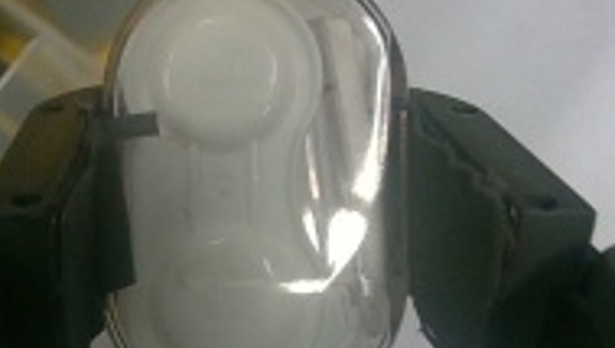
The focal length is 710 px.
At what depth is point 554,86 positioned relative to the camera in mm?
248

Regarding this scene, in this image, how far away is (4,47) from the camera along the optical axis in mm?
226

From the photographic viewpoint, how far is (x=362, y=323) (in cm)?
9.2

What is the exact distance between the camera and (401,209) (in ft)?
0.302

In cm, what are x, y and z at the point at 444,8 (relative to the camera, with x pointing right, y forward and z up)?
(4.7, 25.6, 5.9)

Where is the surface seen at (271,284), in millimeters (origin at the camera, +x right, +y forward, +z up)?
(-5, 86, -13)

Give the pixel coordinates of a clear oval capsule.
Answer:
(252,183)

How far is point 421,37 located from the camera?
0.832 feet

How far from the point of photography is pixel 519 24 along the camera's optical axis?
0.254 metres

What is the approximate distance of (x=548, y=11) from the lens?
0.834ft

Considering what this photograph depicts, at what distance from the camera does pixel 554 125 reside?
0.245 meters
